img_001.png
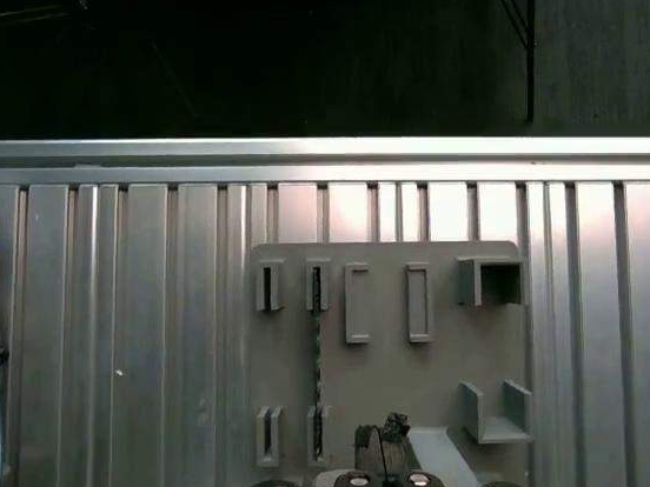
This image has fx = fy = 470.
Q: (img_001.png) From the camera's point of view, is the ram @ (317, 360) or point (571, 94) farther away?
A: point (571, 94)
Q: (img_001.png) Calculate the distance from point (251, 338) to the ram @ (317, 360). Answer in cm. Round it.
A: 5
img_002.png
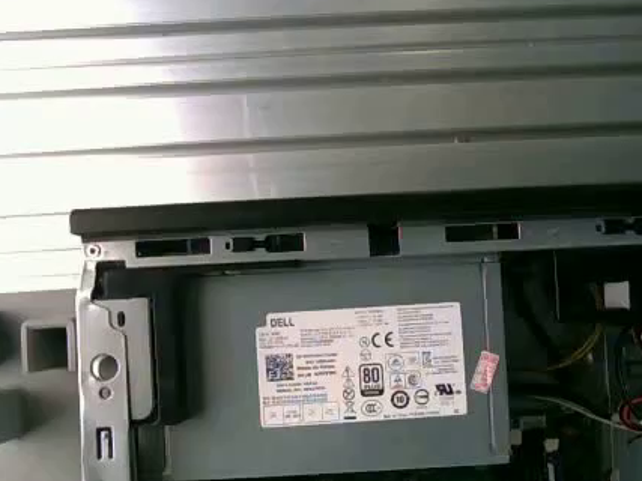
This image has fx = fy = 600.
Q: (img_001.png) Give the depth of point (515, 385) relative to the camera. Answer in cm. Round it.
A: 34
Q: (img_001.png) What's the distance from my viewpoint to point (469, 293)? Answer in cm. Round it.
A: 33
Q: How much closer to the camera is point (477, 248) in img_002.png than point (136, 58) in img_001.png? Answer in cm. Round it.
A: 102
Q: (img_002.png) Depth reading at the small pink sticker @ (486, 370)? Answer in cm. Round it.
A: 22
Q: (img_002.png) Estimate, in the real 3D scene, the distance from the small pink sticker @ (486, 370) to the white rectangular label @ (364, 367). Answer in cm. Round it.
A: 5
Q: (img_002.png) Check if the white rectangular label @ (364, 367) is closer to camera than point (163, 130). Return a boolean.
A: true
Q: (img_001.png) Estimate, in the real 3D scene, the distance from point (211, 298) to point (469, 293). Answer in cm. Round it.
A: 20
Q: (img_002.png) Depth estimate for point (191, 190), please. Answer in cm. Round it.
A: 39
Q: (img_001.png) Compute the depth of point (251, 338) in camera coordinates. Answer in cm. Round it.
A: 36
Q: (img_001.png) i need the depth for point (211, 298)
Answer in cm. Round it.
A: 37
